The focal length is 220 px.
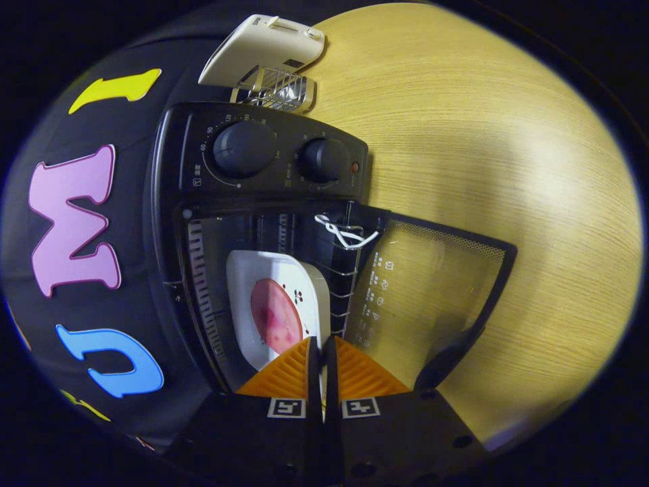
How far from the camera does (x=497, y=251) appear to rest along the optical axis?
13.7 cm

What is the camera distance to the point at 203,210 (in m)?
0.109

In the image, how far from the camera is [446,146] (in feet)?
0.504

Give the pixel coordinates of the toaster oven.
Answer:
(177, 202)

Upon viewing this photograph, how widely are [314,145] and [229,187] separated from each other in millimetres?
66

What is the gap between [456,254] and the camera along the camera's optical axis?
160mm

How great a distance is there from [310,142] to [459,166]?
0.417ft

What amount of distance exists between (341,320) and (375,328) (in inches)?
1.83

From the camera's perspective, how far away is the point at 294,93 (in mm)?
235

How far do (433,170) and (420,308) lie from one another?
0.142 m

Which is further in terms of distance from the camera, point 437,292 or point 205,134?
point 437,292

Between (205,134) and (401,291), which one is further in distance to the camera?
(401,291)

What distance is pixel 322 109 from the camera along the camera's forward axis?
0.748ft

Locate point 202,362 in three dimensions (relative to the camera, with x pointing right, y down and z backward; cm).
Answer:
(-10.1, 11.2, -13.2)

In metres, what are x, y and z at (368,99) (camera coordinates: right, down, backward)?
(0.050, -0.189, -0.192)

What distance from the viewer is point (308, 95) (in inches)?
9.04

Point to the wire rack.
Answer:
[341,283]

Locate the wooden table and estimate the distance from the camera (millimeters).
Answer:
[495, 170], 131 millimeters

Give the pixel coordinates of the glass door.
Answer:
[427, 283]

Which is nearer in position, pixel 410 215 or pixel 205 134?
pixel 205 134

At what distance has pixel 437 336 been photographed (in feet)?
0.545
